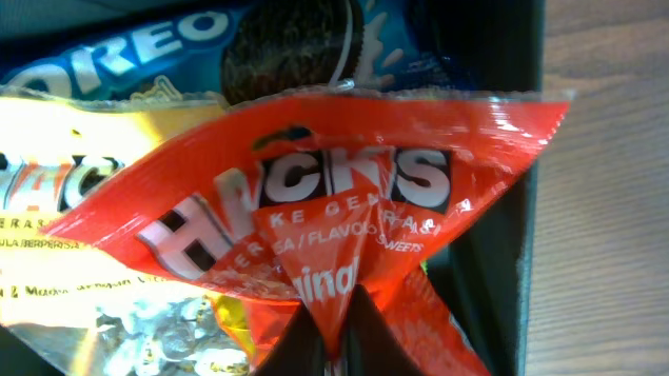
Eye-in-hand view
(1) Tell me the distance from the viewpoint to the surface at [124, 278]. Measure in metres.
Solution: 0.129 metres
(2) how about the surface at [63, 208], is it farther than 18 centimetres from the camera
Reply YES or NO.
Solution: NO
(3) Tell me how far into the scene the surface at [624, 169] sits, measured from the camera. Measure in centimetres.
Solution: 16.6 centimetres
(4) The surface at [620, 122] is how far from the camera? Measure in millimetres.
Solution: 159 millimetres
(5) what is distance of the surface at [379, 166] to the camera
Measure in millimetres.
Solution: 94 millimetres
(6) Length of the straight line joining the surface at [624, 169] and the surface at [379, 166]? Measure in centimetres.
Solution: 14.8 centimetres
